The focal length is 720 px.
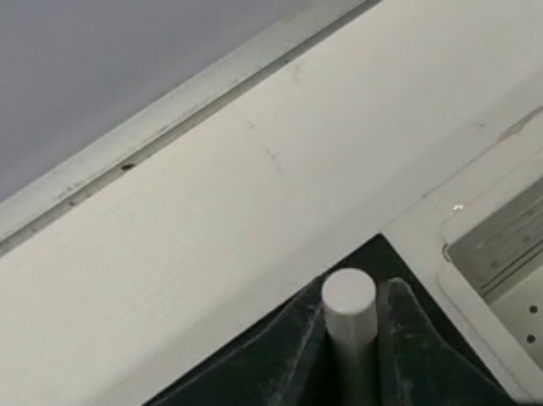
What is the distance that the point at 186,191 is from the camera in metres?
0.373

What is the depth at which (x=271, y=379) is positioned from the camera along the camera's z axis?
0.303ft

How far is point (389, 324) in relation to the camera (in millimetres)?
114

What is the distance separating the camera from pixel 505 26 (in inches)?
14.06

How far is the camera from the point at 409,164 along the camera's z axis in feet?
1.128

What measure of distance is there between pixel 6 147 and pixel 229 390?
13.08 inches

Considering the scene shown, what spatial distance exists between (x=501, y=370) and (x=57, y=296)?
0.830 feet

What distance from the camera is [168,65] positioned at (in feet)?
1.312

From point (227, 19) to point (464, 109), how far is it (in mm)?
137

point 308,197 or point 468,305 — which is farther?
point 308,197

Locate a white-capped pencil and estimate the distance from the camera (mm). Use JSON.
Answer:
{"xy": [350, 307], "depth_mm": 109}

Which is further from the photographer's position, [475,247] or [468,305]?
[475,247]

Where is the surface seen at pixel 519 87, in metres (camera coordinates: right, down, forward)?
(0.123, -0.058, 0.342)

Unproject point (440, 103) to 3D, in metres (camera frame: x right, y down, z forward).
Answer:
(0.084, -0.050, 0.351)

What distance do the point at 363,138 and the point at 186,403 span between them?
11.12 inches

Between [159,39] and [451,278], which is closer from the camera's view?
[451,278]

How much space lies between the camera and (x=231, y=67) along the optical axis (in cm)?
40.8

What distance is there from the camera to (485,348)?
18.0 cm
